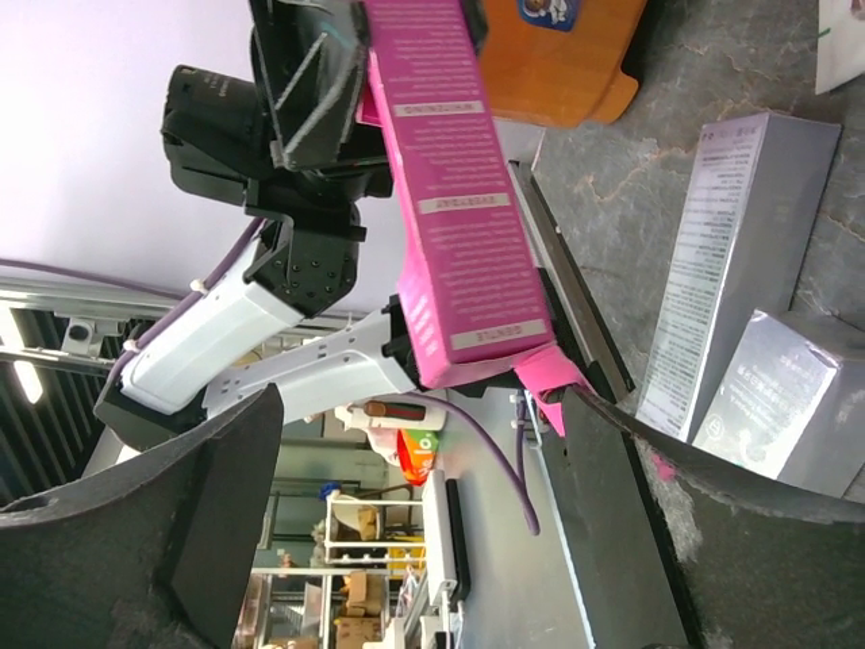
Operator: Going by the image alone, is the silver-grey cardboard toothpaste box at 761,165 on the right or the left of the pink toothpaste box at 473,300?
Robot: right
Operator: Relative to the photo, should the pink toothpaste box at 473,300 be pushed down or up so it arrives at the silver-grey cardboard toothpaste box at 761,165?
Robot: up
Operator: Against the silver-grey cardboard toothpaste box at 761,165, is the pink toothpaste box at 473,300 farther from or nearer to the camera? Reply farther or closer.
Robot: closer
